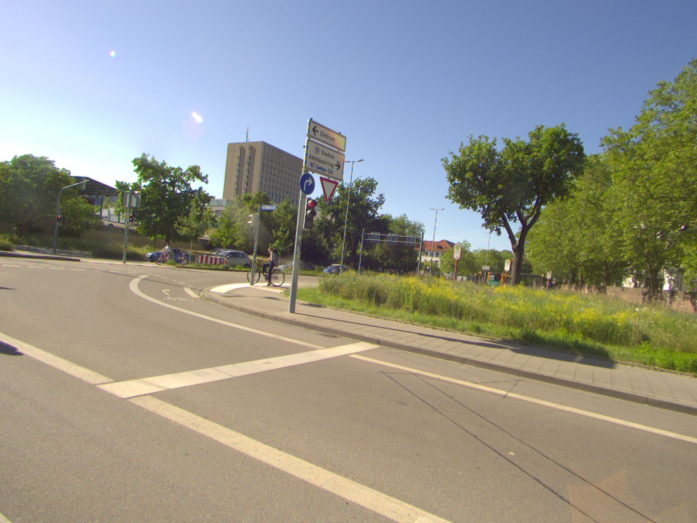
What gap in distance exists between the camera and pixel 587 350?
10324 mm

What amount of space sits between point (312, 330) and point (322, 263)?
68.6m

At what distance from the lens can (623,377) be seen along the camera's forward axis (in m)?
8.42

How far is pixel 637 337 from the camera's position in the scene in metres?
11.3

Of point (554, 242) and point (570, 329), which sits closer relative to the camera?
point (570, 329)

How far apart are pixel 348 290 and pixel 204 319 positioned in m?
6.62

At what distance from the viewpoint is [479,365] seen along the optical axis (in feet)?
28.0

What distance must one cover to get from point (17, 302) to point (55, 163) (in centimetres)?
4228

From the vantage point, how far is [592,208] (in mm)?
38467

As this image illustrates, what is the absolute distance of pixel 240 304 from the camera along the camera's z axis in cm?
1284

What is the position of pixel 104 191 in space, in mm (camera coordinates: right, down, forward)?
(-43598, -11904, 76474)

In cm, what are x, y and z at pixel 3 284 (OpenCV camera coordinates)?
(-921, 59, 1129)

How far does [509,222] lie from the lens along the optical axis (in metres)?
25.9

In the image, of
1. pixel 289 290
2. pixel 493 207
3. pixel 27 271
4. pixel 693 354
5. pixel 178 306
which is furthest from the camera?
pixel 493 207

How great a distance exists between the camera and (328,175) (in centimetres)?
1251

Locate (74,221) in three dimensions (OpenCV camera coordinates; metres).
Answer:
(-27.70, -3.90, 43.14)

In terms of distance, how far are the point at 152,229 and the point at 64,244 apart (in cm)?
969

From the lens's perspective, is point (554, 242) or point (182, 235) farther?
point (554, 242)

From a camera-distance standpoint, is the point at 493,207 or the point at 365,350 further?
the point at 493,207

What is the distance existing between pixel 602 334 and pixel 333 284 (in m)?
8.86

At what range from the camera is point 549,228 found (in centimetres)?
4723

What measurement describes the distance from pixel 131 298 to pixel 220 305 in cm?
248

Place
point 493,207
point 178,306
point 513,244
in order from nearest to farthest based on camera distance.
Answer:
point 178,306 < point 493,207 < point 513,244
